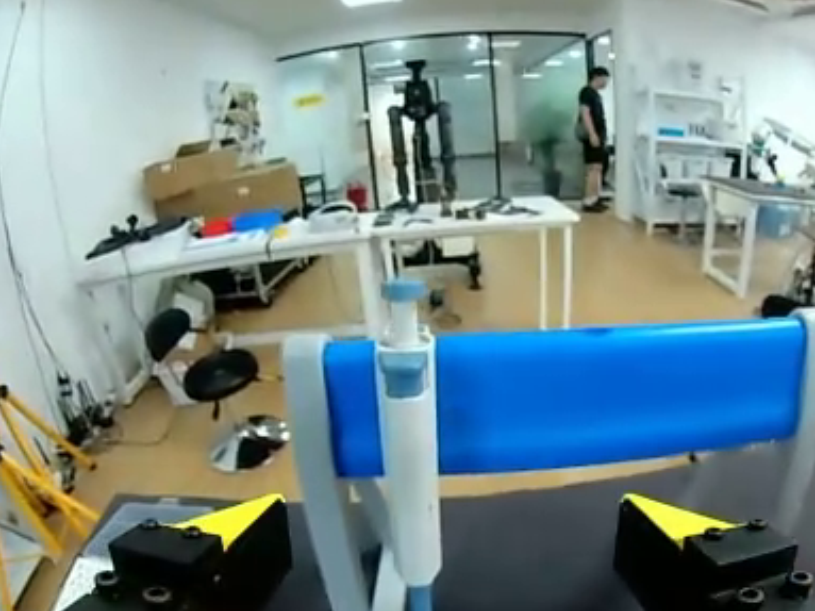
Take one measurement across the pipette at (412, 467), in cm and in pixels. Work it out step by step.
Physical span ≈ 2.3 cm
Edges: (383, 469), (436, 467)
Apparent span = √((436 − 383)² + (469 − 467)²) = 53 px
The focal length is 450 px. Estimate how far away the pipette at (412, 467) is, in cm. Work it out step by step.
Depth = focal length × physical span / apparent span = 450 × 2.3 / 53 = 19.5 cm
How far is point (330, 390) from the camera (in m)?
0.211
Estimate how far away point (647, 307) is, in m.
2.599
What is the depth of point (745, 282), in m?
2.574
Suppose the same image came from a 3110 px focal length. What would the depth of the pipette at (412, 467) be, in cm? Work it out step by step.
Depth = focal length × physical span / apparent span = 3110 × 2.3 / 53 = 135.0 cm
